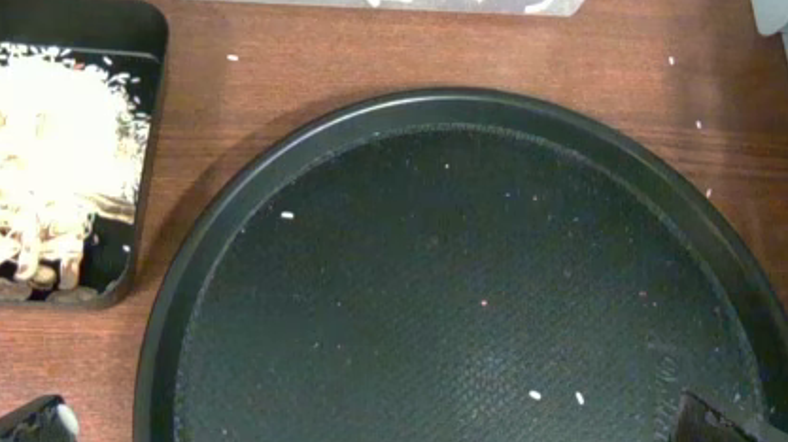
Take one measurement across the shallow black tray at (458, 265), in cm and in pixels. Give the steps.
Real size ~ 35.7 cm
Edges: (152, 318), (785, 318)
Apparent size = 785 - 152 = 633 px
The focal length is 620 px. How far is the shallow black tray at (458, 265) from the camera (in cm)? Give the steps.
Distance from the camera = focal length * real size / apparent size = 620 * 35.7 / 633 = 35.0 cm
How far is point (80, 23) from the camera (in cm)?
36.6
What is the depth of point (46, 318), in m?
0.326
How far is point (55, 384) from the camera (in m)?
0.314
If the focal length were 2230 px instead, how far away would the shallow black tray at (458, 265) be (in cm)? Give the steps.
Distance from the camera = focal length * real size / apparent size = 2230 * 35.7 / 633 = 125.8 cm
